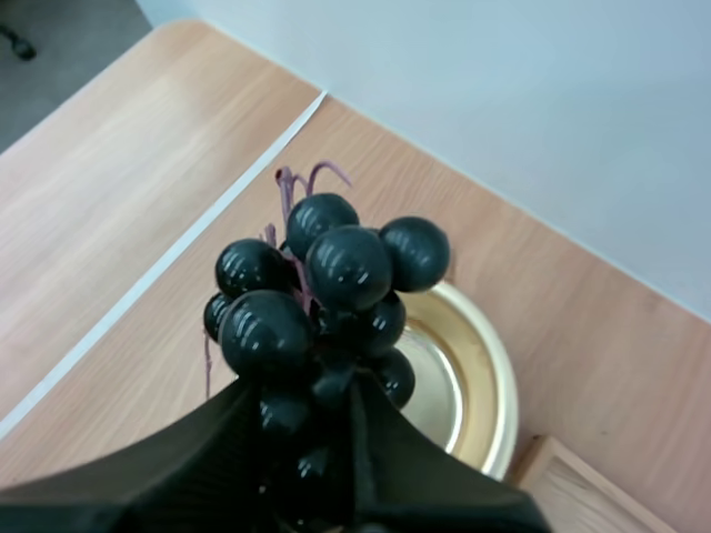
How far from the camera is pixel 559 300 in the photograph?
13.27 inches

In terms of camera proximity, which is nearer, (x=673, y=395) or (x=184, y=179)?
(x=673, y=395)

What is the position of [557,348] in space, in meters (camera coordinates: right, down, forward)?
(0.149, 0.059, 0.324)

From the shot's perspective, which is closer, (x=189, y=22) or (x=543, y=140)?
(x=543, y=140)

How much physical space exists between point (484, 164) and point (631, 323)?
16.7 centimetres

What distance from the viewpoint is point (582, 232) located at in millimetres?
339

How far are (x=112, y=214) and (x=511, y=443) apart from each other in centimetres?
37.4

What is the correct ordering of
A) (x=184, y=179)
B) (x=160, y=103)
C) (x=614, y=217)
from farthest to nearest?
(x=160, y=103) → (x=184, y=179) → (x=614, y=217)

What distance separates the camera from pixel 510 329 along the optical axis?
13.05 inches

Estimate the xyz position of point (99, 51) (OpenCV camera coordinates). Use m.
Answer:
(-0.897, -0.755, 1.479)

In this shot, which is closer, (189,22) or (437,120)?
(437,120)

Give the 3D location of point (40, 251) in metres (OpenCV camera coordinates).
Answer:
(-0.284, -0.016, 0.382)

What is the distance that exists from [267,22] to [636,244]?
36.4 centimetres

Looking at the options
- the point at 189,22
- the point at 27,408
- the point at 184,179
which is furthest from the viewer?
the point at 189,22

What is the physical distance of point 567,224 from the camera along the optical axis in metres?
0.345

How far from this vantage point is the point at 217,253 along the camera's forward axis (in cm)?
37.1

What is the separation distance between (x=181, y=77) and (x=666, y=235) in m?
0.457

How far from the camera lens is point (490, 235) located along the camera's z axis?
360 millimetres

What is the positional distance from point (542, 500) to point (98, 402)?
12.96 inches

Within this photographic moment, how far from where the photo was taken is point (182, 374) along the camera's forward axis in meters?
0.334

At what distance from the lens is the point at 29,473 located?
0.314m

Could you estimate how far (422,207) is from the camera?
37.3cm

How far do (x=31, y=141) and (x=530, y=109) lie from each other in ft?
1.521
